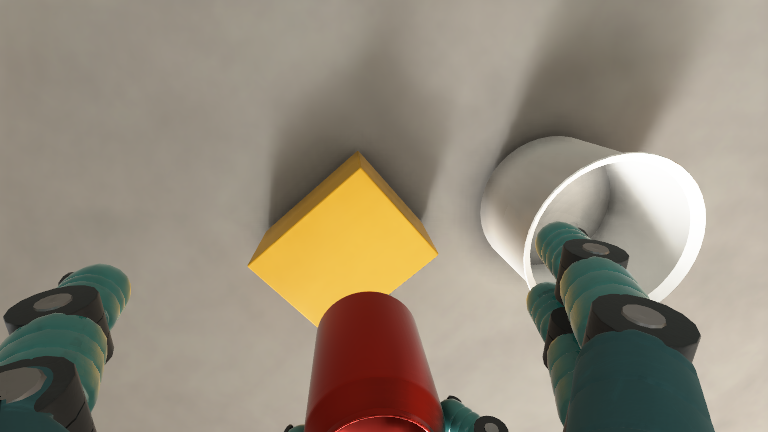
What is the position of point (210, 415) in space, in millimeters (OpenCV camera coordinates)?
(-266, 306, 578)

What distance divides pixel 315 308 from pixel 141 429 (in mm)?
400

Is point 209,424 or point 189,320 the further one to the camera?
point 209,424

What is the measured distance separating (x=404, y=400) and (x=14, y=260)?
560 millimetres

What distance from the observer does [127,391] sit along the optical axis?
55.0 cm

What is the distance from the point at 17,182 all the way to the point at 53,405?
535 mm

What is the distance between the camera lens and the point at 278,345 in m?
0.548

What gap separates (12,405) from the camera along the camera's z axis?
6.2cm

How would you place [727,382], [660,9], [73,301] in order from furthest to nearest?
[727,382] → [660,9] → [73,301]

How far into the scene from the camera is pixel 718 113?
49.3 cm

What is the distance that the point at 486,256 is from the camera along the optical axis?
0.531 meters

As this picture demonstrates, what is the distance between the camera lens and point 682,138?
1.639 ft

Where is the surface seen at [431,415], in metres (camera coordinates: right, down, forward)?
(0.022, 0.092, 0.174)

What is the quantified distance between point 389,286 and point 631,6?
1.410 feet

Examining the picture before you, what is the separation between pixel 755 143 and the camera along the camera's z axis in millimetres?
512

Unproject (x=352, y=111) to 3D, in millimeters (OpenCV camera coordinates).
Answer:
(-38, -125, 450)

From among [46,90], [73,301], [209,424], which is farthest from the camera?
[209,424]

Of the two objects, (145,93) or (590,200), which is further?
(590,200)

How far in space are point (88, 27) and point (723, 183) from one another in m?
0.812

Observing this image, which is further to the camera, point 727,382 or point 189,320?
point 727,382

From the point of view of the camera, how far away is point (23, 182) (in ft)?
1.450

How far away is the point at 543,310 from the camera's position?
0.402 feet

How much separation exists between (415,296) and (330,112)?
27.9 cm
